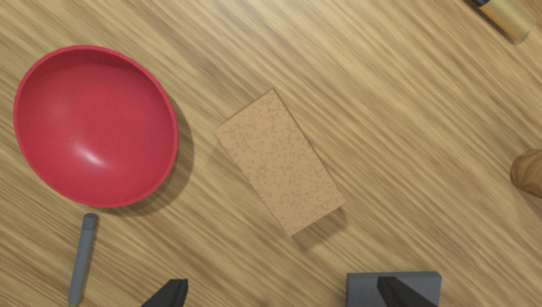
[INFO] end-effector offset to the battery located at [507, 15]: 0.19 metres to the right, then 0.12 metres up, then 0.15 metres forward.
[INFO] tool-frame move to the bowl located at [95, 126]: 0.16 metres to the left, then 0.03 metres up, then 0.18 metres forward.
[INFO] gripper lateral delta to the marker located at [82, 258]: 0.19 metres to the left.
